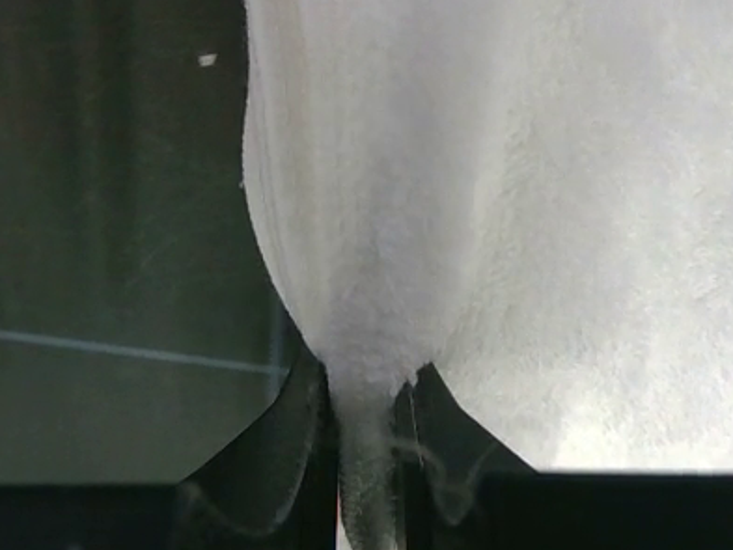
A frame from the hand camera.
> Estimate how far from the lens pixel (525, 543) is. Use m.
0.039 meters.
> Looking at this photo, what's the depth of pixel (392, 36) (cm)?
11.9 centimeters.
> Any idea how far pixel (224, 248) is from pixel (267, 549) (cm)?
15.2 centimeters.
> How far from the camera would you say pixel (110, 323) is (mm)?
213 millimeters.
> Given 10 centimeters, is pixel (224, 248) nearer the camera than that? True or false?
False.
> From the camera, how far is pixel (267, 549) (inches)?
2.0 inches.
